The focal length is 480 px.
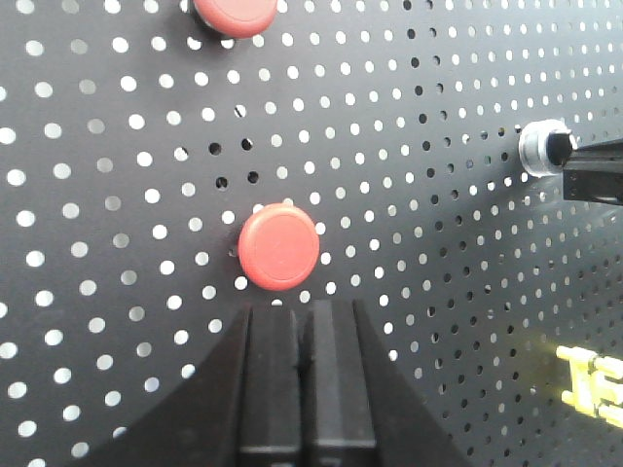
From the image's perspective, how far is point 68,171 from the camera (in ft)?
0.647

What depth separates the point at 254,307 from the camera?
0.110m

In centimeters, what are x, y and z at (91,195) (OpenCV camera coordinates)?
(-8.8, -0.8, 20.1)

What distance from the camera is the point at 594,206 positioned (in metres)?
0.367

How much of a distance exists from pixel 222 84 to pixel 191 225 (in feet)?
0.221

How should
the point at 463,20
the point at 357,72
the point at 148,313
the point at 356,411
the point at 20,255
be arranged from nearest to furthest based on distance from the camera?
1. the point at 356,411
2. the point at 20,255
3. the point at 148,313
4. the point at 357,72
5. the point at 463,20

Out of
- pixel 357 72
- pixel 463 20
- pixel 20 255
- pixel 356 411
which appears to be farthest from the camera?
pixel 463 20

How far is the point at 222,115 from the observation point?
0.734 feet

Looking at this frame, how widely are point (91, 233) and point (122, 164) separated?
0.103 feet

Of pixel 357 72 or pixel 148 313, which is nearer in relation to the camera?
pixel 148 313

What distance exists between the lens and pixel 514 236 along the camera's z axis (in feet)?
1.060

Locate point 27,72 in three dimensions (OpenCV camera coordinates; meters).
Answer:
(-0.109, -0.056, 0.191)

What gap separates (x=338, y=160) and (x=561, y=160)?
15.2cm

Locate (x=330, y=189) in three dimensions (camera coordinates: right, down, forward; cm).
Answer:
(1.5, -1.3, 25.3)

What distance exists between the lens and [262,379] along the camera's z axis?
86 millimetres

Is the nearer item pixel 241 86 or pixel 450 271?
pixel 241 86

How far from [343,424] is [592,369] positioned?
0.297m

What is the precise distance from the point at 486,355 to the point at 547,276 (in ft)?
0.257

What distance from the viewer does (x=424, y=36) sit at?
0.279m

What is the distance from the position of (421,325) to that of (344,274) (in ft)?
0.210

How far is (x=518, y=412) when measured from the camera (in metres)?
0.333

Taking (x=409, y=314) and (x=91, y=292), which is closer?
(x=91, y=292)

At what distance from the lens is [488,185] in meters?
0.309
